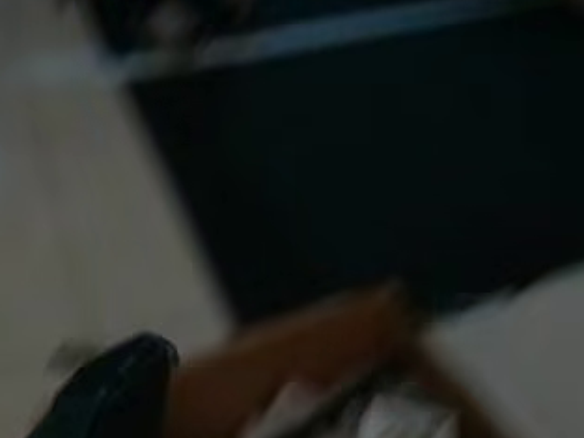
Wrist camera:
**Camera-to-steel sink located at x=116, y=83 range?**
no steel sink visible

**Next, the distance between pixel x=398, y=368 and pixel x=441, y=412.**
about 7.8 cm

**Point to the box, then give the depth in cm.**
x=273, y=345, 89.0 cm

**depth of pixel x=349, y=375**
about 97.7 cm

